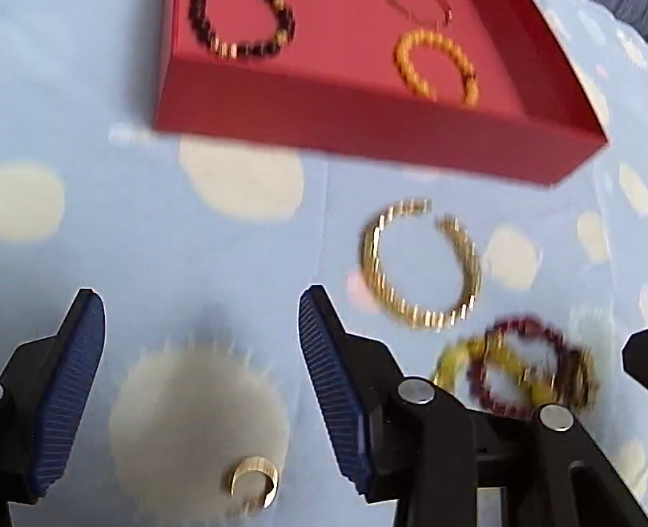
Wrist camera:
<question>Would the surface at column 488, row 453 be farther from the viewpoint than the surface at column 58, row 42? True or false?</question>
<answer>false</answer>
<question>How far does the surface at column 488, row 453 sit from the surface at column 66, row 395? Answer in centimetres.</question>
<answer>7.8</answer>
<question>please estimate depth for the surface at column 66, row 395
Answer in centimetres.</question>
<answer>8.4</answer>
